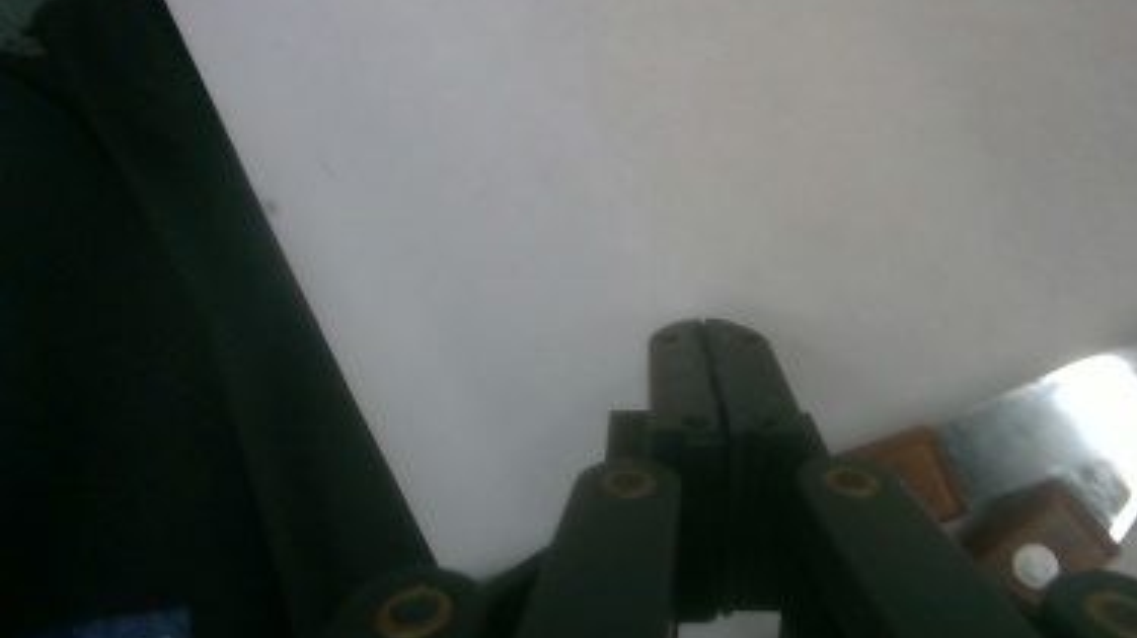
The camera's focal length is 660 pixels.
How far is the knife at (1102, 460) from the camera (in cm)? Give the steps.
Real span ≈ 2.5 cm
Edge pixels: (1065, 366), (1130, 529)
Span in pixels = √((1130 - 1065)² + (529 - 366)²) = 175 px
Depth = focal length × real span / span in pixels = 660 × 2.5 / 175 = 9.4 cm
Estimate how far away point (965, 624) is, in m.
0.050
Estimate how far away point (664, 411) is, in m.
0.077
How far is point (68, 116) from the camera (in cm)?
20.2
